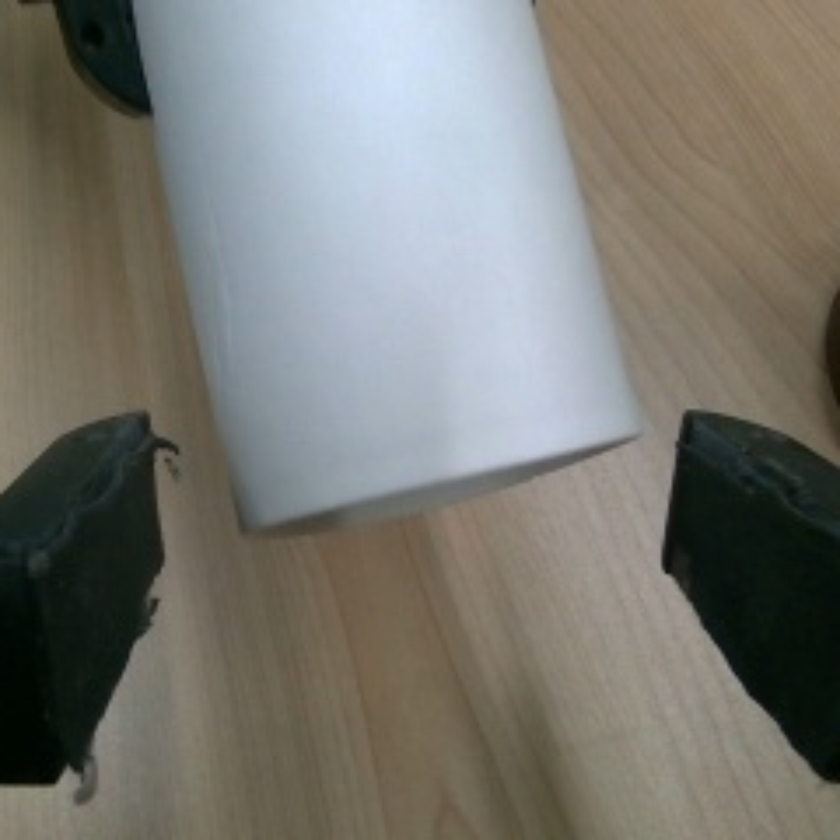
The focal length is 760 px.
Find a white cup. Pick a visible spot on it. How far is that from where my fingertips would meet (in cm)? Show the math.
Where the fingertips would meet: at (411, 478), depth ≈ 11.2 cm
White cup: at (393, 271), depth ≈ 8.5 cm
Forward = object depth − fingertip depth = 8.5 − 11.2 = -2.7 cm
Right of the fingertips ≈ -0.4 cm
Down from the fingertips ≈ -2.5 cm
Distance = √(forward² + right² + down²) = √((-2.7)² + (-0.4)² + (-2.5)²) = 3.7 cm
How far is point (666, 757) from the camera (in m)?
0.15
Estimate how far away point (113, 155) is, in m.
0.26
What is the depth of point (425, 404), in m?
0.08
